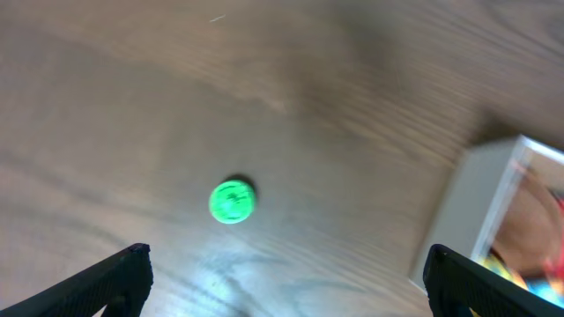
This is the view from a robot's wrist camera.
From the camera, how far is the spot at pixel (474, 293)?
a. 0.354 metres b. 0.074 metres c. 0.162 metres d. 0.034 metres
b
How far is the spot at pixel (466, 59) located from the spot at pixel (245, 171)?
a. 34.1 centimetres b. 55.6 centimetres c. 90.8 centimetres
a
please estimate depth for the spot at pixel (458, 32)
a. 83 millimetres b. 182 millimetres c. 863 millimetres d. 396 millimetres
d
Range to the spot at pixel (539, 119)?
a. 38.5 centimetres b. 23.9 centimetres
a
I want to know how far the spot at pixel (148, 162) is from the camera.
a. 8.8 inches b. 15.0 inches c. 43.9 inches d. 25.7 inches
b
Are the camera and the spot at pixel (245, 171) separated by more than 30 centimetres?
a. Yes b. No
a
